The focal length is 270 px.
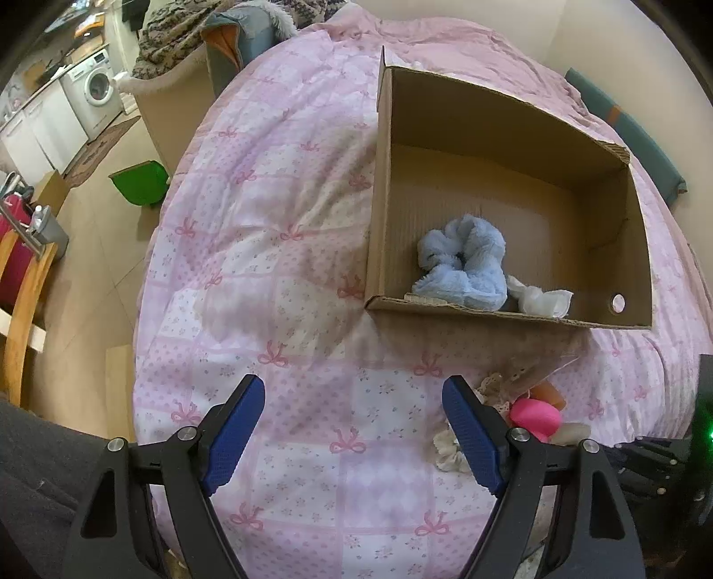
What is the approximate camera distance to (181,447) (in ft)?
0.206

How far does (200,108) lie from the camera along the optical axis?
49.7 cm

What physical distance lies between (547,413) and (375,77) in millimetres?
638

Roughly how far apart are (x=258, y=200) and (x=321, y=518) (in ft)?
0.965

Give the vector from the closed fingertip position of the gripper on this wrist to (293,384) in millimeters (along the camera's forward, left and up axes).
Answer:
(66, 44, -26)

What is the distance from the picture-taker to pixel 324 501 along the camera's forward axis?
155mm

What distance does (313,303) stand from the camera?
0.215 m

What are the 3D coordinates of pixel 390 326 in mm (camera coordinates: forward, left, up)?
(225, -31, -19)

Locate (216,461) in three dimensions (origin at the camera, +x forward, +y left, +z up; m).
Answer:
(0.065, 0.041, -0.048)

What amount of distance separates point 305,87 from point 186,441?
1.589ft

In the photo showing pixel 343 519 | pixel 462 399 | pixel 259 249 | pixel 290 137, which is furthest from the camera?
pixel 290 137

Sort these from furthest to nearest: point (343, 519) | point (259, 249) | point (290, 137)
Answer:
point (290, 137), point (259, 249), point (343, 519)

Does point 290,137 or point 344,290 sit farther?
point 290,137

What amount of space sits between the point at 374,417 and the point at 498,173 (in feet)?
0.927

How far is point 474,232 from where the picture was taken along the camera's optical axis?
0.654ft

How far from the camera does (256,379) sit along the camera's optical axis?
10.9 cm

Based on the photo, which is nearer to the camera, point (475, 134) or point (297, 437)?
point (297, 437)

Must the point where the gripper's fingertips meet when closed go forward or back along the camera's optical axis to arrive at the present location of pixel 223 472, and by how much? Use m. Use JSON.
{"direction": "back", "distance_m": 0.063}

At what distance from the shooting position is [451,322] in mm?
230

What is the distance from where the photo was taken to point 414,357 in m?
0.215

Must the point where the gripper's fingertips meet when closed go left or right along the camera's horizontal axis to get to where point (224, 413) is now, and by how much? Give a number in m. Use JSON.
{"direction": "left", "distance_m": 0.045}

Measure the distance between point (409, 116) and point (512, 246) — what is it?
16.5cm

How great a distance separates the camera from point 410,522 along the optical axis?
14.7 cm

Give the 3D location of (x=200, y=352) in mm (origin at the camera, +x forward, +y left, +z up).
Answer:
(191, 121, -40)

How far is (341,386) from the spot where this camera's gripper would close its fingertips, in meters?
0.071

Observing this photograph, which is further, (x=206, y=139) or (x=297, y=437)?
(x=206, y=139)

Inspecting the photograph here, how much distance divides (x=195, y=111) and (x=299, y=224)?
2.013ft
